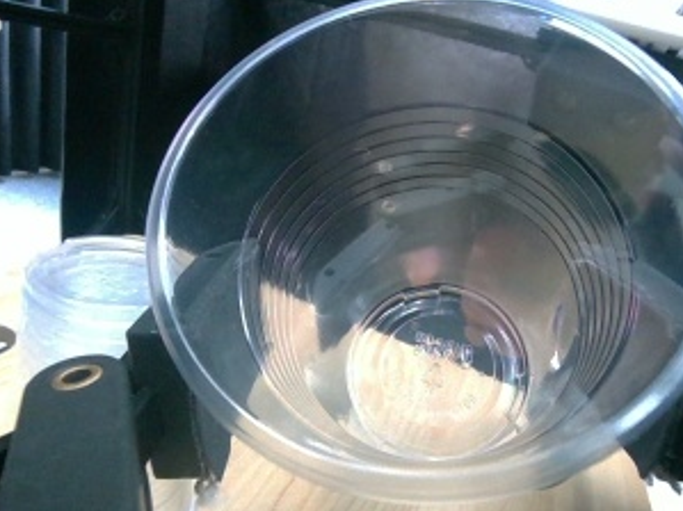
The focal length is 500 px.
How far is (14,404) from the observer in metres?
0.335

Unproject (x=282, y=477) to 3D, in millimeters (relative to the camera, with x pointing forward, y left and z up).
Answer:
(326, 39, -146)

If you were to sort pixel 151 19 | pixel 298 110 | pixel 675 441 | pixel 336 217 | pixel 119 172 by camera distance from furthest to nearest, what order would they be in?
pixel 119 172, pixel 151 19, pixel 336 217, pixel 298 110, pixel 675 441

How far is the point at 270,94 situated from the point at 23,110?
7.990 ft

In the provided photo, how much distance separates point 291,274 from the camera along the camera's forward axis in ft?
0.446

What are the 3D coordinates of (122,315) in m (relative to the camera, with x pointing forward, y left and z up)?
(0.135, 0.058, -0.016)

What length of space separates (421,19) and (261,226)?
0.199 ft

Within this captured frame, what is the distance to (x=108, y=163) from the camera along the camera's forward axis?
1.376 meters

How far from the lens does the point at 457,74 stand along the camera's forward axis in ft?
0.378

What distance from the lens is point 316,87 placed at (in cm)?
11.9

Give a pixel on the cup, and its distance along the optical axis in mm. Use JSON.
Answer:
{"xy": [442, 249], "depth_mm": 156}

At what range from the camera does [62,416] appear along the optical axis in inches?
2.57

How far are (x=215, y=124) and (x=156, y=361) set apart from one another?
0.050m

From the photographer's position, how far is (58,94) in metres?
2.195

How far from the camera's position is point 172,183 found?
9.5 cm

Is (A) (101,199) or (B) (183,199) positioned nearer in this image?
(B) (183,199)

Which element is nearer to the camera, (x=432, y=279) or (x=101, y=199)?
(x=432, y=279)
